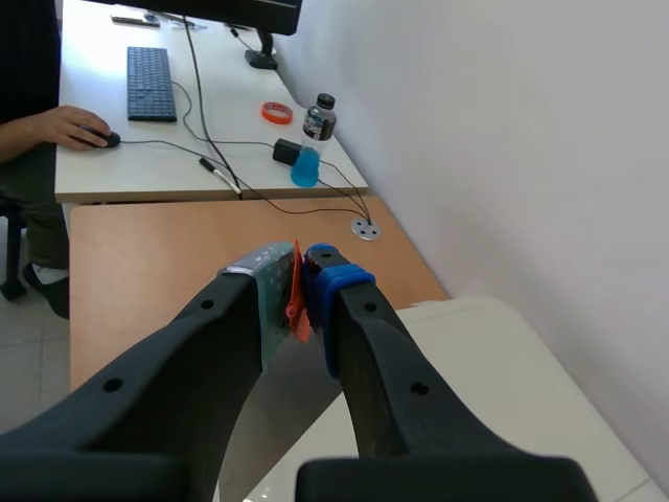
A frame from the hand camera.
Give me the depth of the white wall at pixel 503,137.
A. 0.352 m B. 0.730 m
B. 0.730 m

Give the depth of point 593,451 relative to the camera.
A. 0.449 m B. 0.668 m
A. 0.449 m

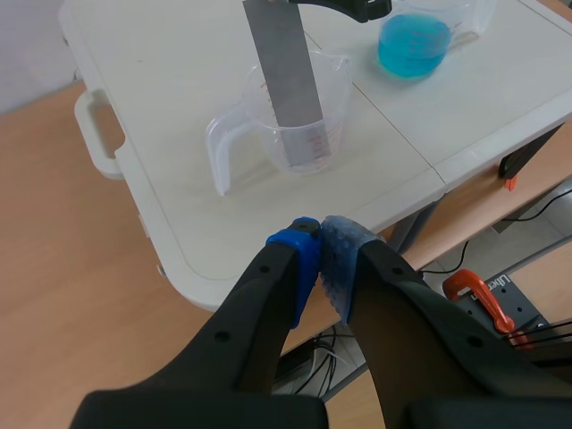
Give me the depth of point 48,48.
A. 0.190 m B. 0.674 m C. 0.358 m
B. 0.674 m

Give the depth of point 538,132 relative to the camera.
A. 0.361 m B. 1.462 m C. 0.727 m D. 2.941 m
A. 0.361 m

